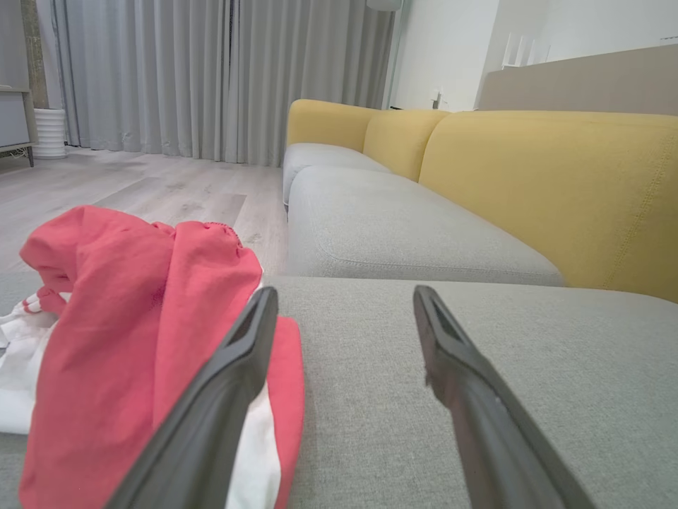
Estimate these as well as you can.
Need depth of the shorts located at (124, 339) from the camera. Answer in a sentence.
The shorts located at (124, 339) have a depth from the camera of 6.9in.
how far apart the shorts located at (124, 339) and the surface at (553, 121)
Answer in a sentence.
distance from the shorts located at (124, 339) to the surface at (553, 121) is roughly 43.1in
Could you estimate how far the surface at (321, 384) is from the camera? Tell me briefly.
The surface at (321, 384) appears at a camera distance of 9.8in.
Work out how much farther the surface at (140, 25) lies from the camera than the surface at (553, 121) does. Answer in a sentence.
Along the optical axis, the surface at (140, 25) is offset behind the surface at (553, 121) by 81.6in.
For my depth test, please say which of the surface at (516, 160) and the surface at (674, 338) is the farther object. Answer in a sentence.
Between the surface at (516, 160) and the surface at (674, 338), the one lying at greater depth is the surface at (516, 160).
